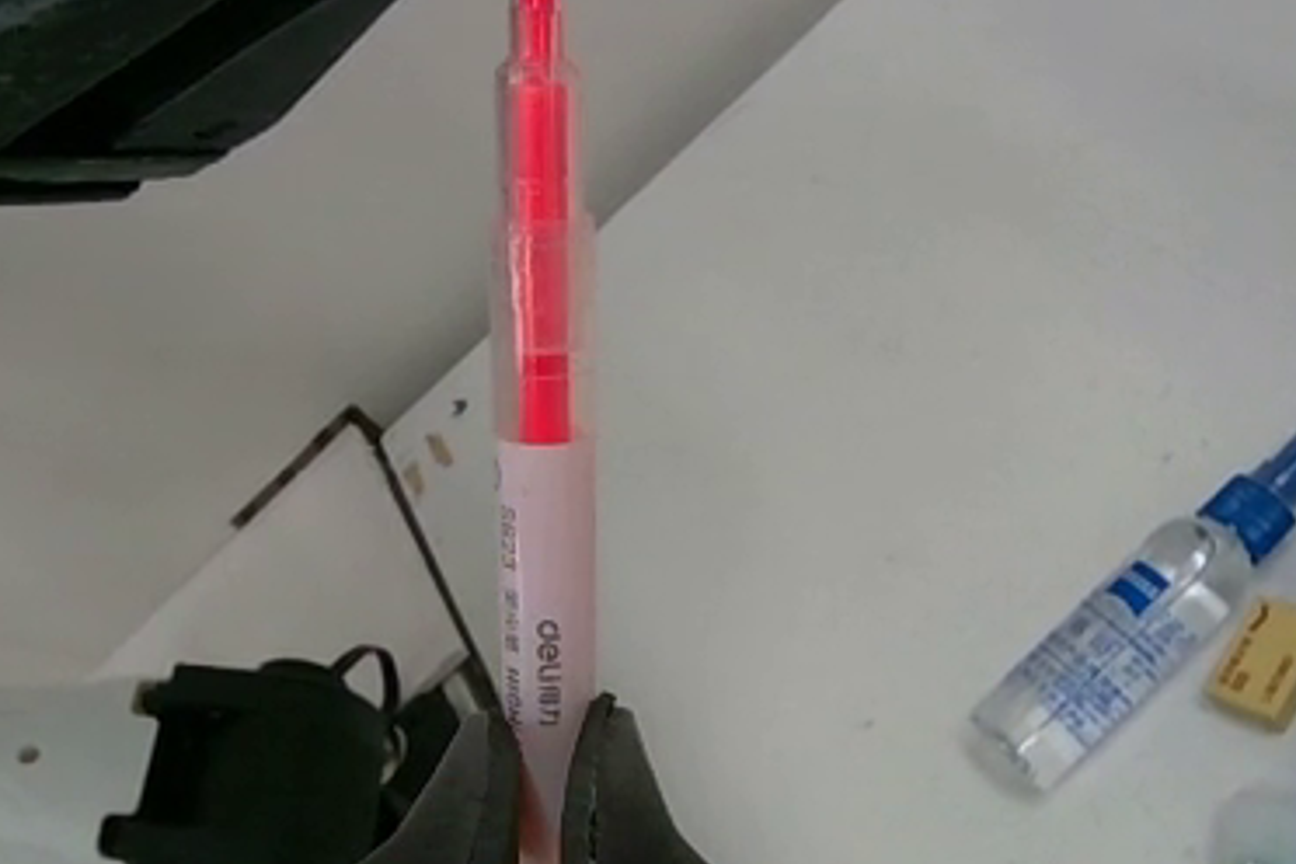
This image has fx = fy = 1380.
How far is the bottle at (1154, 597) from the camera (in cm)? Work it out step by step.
Real size ≈ 3.0 cm
Endpoints: (1124, 565), (1199, 643)
Apparent size = √((1199 - 1124)² + (643 - 565)²) = 108 px
Distance from the camera = focal length · real size / apparent size = 1380 · 3.0 / 108 = 38.3 cm
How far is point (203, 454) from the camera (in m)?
0.71
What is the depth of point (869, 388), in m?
0.53
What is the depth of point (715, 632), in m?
0.52
